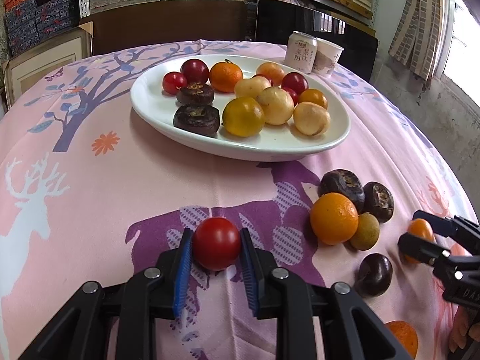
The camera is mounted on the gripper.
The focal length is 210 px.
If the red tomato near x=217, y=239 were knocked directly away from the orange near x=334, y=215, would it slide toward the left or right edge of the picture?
left

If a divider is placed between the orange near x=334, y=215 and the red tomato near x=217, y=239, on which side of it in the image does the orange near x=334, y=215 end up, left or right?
right

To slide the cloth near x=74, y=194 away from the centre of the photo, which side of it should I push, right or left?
right

